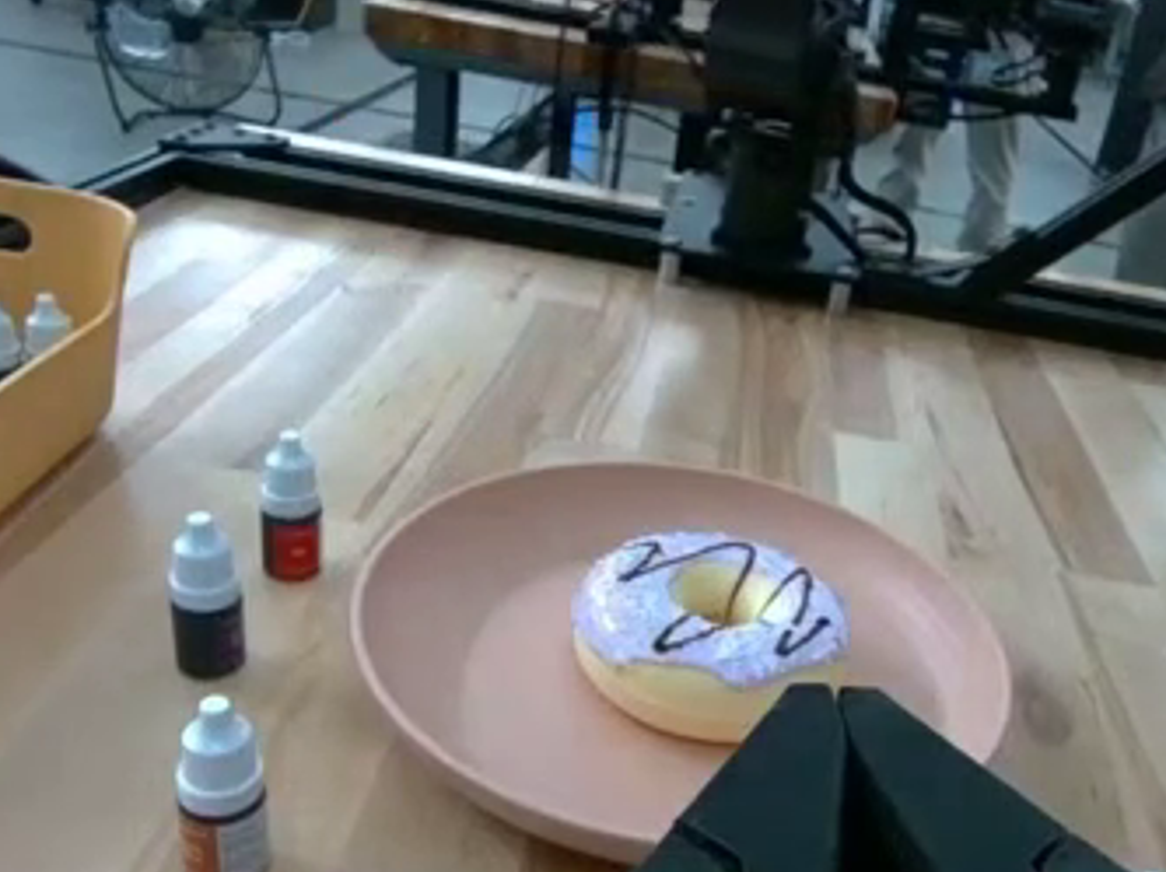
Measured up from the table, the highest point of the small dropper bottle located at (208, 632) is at 4.2 cm.
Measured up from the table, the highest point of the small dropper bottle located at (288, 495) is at 4.1 cm.
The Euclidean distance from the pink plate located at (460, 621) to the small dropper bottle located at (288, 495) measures 6.9 cm.
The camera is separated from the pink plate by 34.5 cm.
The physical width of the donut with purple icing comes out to 7.8 cm.
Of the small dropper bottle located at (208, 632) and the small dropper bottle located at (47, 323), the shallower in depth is the small dropper bottle located at (208, 632).
